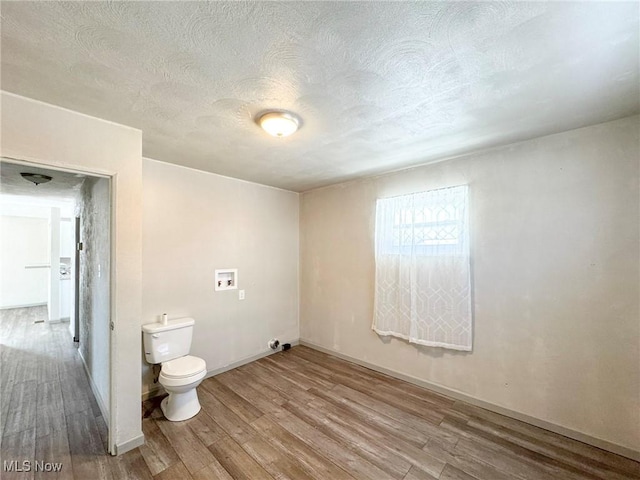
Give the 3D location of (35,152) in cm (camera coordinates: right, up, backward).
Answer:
(-178, 55, -164)

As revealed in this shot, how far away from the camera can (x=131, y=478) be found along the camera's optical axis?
5.58 ft

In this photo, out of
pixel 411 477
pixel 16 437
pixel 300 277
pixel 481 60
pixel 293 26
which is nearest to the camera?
pixel 293 26

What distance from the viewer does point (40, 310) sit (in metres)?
6.47

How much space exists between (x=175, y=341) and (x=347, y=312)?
6.78ft

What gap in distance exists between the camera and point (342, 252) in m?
3.68

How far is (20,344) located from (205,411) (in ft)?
12.9

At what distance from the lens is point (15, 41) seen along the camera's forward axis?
1.17 metres

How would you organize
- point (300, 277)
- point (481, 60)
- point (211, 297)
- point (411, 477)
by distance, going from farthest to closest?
point (300, 277)
point (211, 297)
point (411, 477)
point (481, 60)

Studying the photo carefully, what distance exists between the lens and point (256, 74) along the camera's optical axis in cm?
141

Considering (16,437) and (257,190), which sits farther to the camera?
(257,190)

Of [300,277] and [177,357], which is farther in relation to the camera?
[300,277]

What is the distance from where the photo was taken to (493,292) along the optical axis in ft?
8.05

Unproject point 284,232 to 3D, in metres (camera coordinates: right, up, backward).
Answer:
(-0.55, 0.12, -4.05)

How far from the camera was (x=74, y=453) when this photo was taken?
191cm

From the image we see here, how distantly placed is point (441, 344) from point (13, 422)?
12.8ft

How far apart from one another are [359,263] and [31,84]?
3178 mm

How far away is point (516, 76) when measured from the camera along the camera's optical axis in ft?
4.72

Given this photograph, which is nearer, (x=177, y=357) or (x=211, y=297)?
(x=177, y=357)

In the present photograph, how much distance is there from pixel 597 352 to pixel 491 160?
68.8 inches

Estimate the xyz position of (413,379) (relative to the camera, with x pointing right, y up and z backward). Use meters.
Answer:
(1.05, -1.57, -2.95)

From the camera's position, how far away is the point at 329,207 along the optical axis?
3.85 m

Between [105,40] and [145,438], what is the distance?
2.64 m
